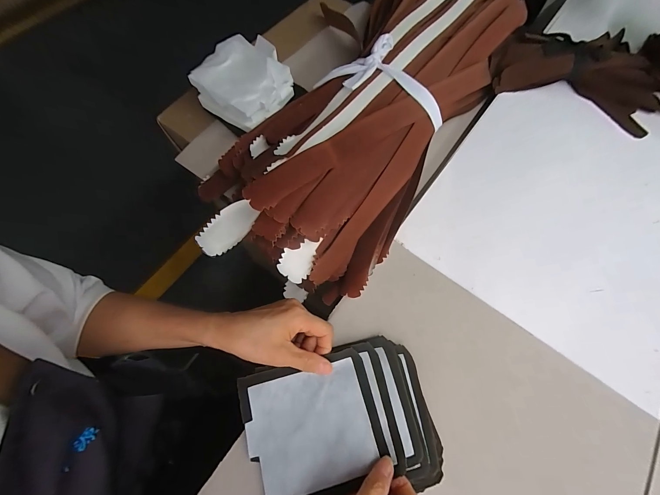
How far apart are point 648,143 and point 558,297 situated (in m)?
0.331

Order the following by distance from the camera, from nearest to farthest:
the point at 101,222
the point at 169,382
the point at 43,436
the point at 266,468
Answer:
1. the point at 43,436
2. the point at 266,468
3. the point at 169,382
4. the point at 101,222

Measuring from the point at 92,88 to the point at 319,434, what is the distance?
2.106 m

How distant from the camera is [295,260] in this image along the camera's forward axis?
0.336 m

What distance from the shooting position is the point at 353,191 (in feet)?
1.136

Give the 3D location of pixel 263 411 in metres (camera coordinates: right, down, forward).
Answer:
(-0.069, 0.171, 0.300)

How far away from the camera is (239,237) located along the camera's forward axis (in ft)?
1.104

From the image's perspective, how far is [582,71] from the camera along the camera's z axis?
47.4 cm

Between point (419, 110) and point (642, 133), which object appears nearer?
point (419, 110)

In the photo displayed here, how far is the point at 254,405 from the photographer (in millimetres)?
301

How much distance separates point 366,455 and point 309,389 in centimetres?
8.3

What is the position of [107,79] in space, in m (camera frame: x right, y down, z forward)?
(-1.206, -0.913, 1.556)

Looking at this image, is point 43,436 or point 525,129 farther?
point 525,129

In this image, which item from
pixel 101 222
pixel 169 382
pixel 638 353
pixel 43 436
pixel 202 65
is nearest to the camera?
pixel 43 436

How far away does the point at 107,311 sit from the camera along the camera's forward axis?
322 mm

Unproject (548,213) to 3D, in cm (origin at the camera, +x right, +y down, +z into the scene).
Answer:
(31.4, -4.9, 41.2)

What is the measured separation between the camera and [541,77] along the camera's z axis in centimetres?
48.0

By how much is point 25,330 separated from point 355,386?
292 millimetres

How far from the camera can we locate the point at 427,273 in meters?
0.379

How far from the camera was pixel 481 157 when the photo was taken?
16.59 inches

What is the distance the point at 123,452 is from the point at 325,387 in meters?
0.224

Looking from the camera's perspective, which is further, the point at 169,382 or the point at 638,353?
the point at 169,382

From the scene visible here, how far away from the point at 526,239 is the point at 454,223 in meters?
0.104
